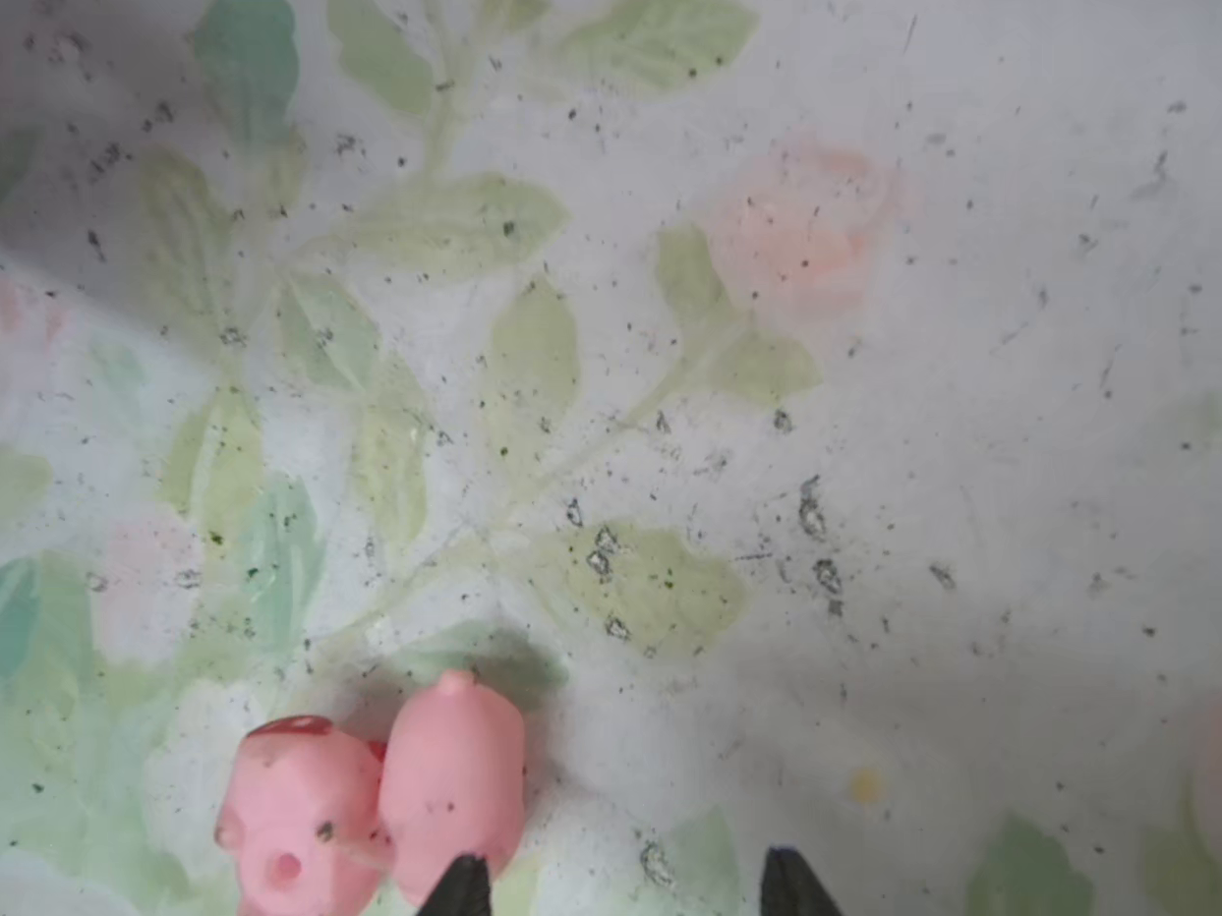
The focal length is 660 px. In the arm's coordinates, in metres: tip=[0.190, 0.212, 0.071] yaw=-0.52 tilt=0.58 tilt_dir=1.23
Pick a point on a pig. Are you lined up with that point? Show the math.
Pig: pixel (454, 777)
Where the gripper would land: (649, 767)
Error right in the image: about -0.038 m
Error up in the image: about 0.004 m
Image right, in the arm's axes = (cos(yaw), sin(yaw)) = (cos(-0.52), sin(-0.52)) = (0.868, -0.497)
Image up, in the arm's axes = (-sin(yaw), cos(yaw)) = (0.497, 0.868)
Move = error right * image right + error up * image up = -0.038 * (0.868, -0.497) + 0.004 * (0.497, 0.868) = (-0.031, 0.022) m
Goal = tip + move = (0.190, 0.212) + (-0.031, 0.022) = (0.159, 0.234) m
Length of the move = sqrt((-0.031)^2 + 0.022^2) = 0.038 m
Lined up (within 0.02 m)? 0.038 >= 0.02, so no
